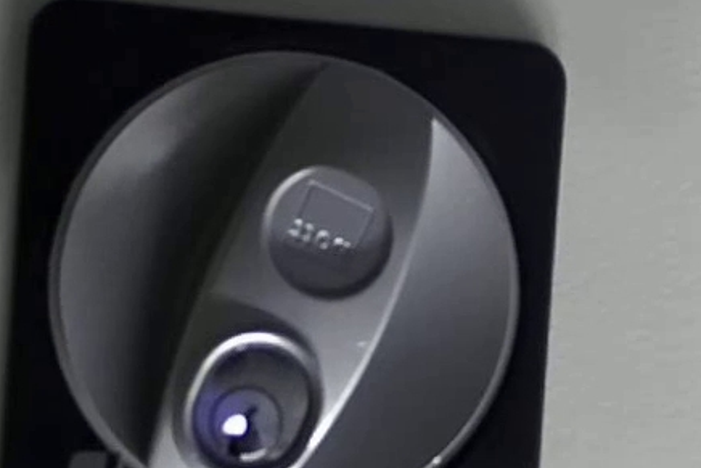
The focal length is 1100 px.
[INFO] the round badge span across: 0.7 inches
[INFO] distance between the square black plate at pixel (504, 108) and the round handle at pixel (285, 290): 2.0 inches
[INFO] distance from the round badge at pixel (328, 230) to the slanting raised bar at pixel (377, 140): 0.7 inches
